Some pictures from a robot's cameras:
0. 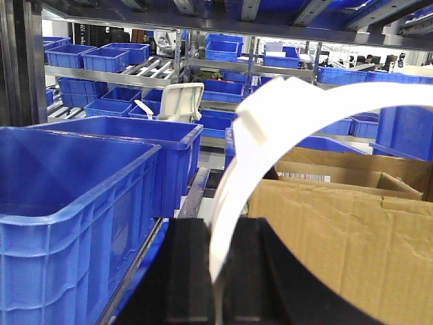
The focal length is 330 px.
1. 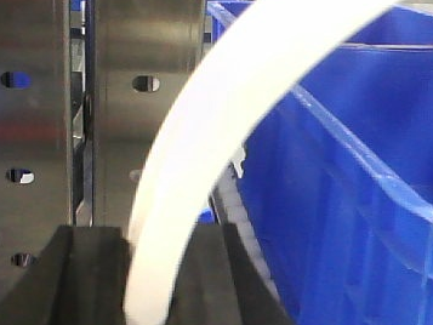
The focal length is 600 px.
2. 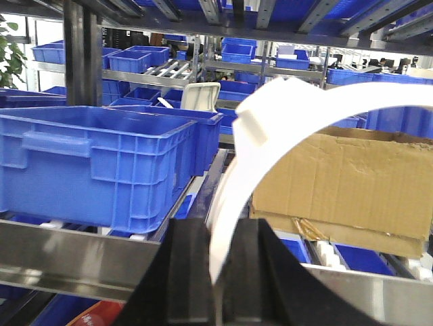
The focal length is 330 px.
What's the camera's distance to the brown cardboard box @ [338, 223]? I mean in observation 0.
About 26.6 cm from the camera.

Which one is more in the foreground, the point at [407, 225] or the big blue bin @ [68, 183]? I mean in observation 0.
I'd say the point at [407, 225].

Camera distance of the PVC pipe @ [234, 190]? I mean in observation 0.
About 9.3 cm from the camera.

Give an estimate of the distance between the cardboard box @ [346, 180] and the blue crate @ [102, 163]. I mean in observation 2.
Straight line: 39.5 cm.

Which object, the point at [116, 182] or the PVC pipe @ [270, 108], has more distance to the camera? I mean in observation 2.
The farther one is the point at [116, 182].

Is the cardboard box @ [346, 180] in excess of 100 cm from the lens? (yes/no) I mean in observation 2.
No.

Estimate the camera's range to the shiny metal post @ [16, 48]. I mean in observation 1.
22.2 cm or so.

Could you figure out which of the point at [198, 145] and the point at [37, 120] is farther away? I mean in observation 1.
The more distant is the point at [37, 120].

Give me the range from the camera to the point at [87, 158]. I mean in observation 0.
Approximately 66.4 cm.

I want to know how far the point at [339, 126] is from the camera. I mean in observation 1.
Looks like 36.4 cm.

